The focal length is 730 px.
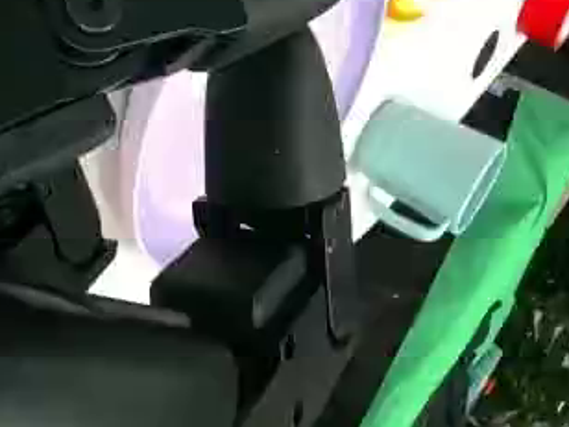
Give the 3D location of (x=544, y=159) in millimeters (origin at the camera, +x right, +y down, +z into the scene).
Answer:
(401, -84, 1138)

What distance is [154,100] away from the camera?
27.0 cm

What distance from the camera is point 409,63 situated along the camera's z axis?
569 millimetres

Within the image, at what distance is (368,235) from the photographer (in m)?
0.993

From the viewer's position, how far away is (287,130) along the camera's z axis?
0.112m

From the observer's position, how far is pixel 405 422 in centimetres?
99.4

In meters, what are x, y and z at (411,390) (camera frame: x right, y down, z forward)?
(0.167, 0.235, 0.979)

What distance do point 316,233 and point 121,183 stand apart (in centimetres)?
19.8

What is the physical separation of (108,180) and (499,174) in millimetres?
905

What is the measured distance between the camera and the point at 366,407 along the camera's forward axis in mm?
918

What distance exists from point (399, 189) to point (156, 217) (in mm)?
274

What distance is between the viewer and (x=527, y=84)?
132.5cm

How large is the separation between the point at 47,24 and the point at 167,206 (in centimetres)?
26.4

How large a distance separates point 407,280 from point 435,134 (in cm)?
47.7

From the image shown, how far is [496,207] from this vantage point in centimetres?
109.3

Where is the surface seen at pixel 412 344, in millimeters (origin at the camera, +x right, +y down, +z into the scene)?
(171, 175, 985)

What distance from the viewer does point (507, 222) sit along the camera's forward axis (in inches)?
42.89

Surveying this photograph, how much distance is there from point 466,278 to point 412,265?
9.1 centimetres
